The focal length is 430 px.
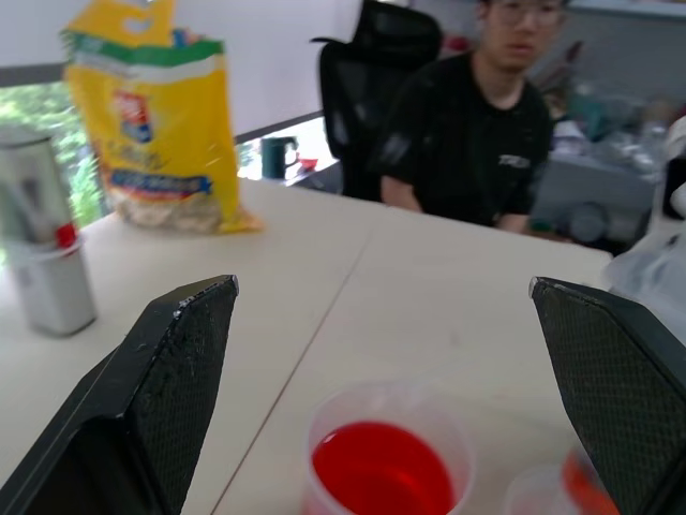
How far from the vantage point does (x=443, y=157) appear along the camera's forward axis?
934 millimetres

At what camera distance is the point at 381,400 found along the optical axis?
0.865 ft

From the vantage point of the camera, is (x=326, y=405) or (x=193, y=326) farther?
(x=326, y=405)

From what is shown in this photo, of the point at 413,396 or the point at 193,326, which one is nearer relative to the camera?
the point at 193,326

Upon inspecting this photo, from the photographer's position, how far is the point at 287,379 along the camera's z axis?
38.8cm

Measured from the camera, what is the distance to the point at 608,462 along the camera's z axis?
0.072 metres

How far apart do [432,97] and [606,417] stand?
923 mm

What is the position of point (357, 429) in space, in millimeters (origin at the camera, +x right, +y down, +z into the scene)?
(8, 106, 265)

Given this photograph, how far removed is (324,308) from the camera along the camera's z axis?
48.5cm

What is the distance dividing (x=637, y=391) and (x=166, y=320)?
7.7cm

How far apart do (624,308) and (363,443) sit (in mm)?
220

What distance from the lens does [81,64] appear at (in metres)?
0.493

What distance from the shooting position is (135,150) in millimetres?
507

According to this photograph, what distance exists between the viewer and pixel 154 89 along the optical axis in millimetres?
473

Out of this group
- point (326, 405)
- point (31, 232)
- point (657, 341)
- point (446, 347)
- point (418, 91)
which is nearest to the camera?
point (657, 341)

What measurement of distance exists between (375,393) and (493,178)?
0.796 m

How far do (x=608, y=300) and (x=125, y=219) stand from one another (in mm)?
613

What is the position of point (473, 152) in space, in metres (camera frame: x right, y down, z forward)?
(0.282, -0.238, 0.922)

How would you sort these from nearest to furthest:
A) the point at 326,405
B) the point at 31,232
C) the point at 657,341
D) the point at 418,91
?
the point at 657,341 < the point at 326,405 < the point at 31,232 < the point at 418,91

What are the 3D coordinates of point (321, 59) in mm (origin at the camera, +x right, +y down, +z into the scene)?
(-64, -550, 1138)

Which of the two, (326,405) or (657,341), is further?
(326,405)

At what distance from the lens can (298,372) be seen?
1.303ft
